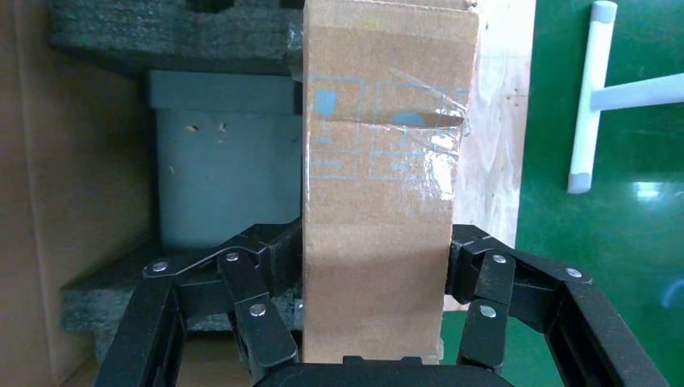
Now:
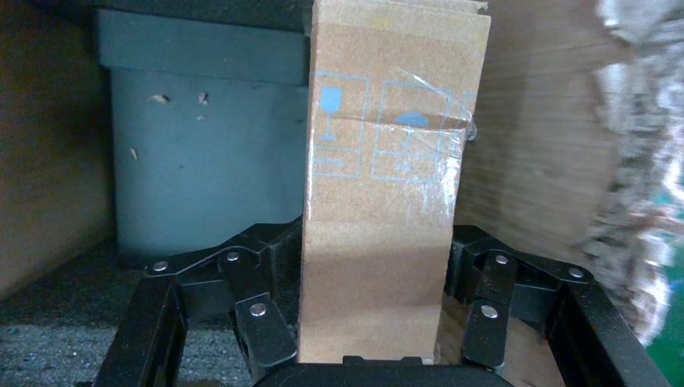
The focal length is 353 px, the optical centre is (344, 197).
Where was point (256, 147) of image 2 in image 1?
[262, 161]
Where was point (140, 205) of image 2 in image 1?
[177, 210]
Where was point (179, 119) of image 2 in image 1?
[205, 143]
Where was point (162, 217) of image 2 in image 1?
[193, 218]
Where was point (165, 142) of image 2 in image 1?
[195, 160]
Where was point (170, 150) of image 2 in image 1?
[199, 166]
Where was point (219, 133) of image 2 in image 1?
[235, 152]
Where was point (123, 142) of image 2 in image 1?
[164, 162]
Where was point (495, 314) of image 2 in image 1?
on the gripper
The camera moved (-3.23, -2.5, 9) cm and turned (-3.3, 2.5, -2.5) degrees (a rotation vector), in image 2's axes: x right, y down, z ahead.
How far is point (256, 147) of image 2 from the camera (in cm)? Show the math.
In image 1: (262, 161)
Lens distortion: small
Without the rotation = (262, 161) rotated by (3.3, -2.5, 2.5) degrees = (247, 136)
Parallax in y = 136 - 147 = -11 px
Pixels from centre = 136 - 197 = -61 px
Depth = (focal length * move down - pixels from centre * move ahead) / parallax = (353 * (-2.5) - (-61) * 9) / (-11) = (-882.5 - (-549)) / (-11) = -333.5 / (-11) = 30.3 cm
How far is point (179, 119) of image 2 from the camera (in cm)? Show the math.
In image 1: (205, 143)
Lens distortion: small
Without the rotation = (205, 143) rotated by (3.3, -2.5, 2.5) degrees = (188, 114)
Parallax in x = 188 - 179 = 9 px, too small to triangulate
Estimated depth ≈ 29.3 cm
